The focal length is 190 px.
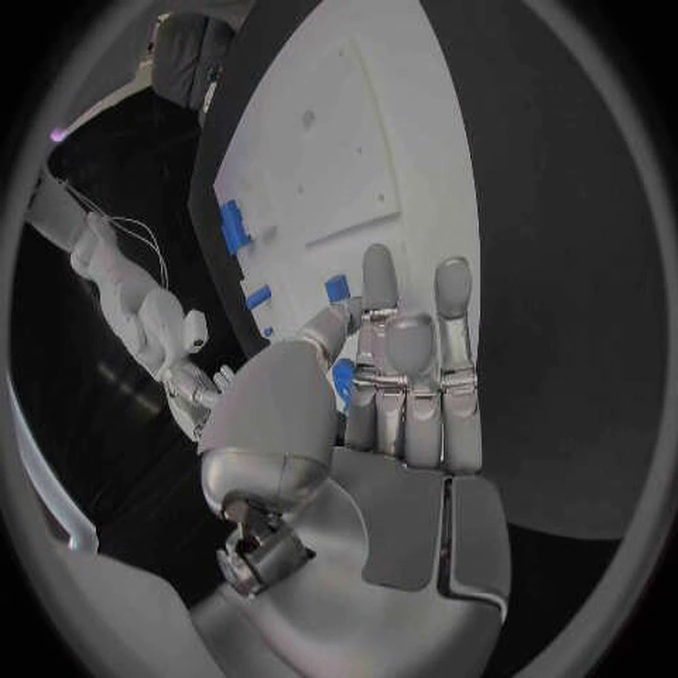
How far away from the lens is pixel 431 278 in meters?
0.128

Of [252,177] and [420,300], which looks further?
[252,177]

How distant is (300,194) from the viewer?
15.9 centimetres

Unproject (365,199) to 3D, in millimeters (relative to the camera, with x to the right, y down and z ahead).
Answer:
(17, -81, 125)

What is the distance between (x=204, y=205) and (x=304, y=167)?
0.408 metres

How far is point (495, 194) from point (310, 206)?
0.482ft

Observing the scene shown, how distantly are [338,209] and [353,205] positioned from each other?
0.052 ft

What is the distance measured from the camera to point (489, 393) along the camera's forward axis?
13.5 cm

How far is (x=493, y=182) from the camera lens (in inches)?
3.06

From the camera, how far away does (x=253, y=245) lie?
0.258 m

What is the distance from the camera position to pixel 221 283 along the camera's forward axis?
497 millimetres

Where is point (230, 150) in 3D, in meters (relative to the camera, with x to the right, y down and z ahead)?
(-0.159, -0.219, 0.197)

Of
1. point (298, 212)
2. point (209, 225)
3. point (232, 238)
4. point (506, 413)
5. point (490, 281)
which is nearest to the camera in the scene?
point (490, 281)

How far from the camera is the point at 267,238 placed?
22.8 centimetres

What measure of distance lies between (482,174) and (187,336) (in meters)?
0.394

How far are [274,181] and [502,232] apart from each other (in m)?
0.208

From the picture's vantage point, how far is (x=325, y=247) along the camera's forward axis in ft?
0.575

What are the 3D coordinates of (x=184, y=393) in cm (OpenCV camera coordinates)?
(-23.6, 6.4, 22.9)

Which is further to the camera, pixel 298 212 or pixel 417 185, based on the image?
pixel 298 212

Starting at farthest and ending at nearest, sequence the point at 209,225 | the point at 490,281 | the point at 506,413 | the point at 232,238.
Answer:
the point at 209,225 → the point at 232,238 → the point at 506,413 → the point at 490,281

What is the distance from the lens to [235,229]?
9.16 inches

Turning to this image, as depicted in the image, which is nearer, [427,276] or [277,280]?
[427,276]

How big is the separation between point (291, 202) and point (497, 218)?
0.581ft
